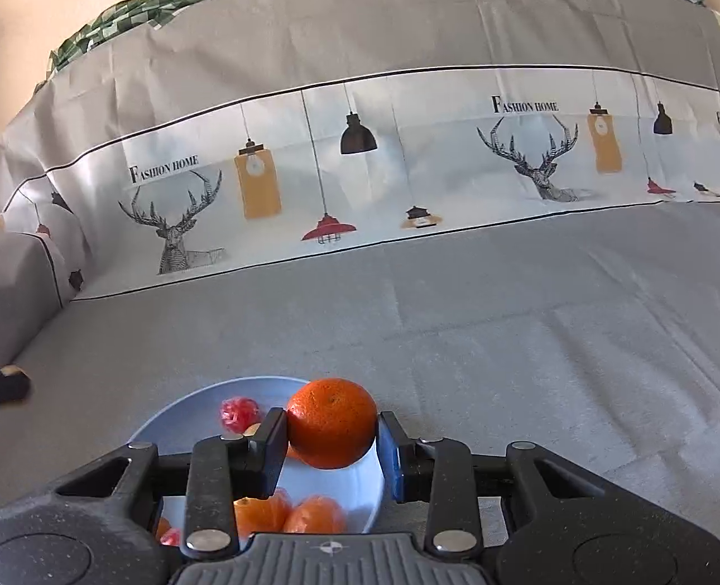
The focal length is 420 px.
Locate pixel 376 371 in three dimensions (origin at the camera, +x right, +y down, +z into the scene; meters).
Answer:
(0.014, 0.067, 0.351)

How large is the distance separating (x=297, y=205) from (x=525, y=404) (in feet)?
1.547

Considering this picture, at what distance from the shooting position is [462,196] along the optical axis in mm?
632

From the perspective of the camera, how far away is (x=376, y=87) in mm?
601

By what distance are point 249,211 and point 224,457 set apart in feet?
1.973

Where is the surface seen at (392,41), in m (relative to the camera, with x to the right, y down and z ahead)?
(0.057, -0.401, 0.580)

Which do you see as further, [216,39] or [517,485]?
[216,39]

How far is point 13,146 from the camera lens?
1.849 feet

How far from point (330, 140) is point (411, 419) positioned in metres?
0.467

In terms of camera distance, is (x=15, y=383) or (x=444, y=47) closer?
(x=15, y=383)

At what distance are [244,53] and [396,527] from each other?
66.4 centimetres

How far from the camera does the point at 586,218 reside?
548mm

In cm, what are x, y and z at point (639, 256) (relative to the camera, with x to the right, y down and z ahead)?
(35.4, -5.2, 44.3)

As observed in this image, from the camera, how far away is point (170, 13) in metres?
0.561

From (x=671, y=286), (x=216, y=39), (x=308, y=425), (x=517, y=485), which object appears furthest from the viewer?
(x=216, y=39)

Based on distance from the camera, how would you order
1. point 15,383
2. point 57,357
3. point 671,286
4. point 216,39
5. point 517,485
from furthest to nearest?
point 216,39 > point 57,357 > point 671,286 > point 15,383 > point 517,485

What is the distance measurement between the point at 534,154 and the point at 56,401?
765 mm

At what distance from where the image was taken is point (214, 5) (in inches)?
21.75

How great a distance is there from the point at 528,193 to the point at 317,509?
1.891ft

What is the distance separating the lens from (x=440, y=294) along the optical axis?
0.437 m

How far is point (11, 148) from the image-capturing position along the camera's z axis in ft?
1.855

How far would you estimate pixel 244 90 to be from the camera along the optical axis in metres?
0.591

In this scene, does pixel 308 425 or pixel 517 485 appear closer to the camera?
pixel 517 485
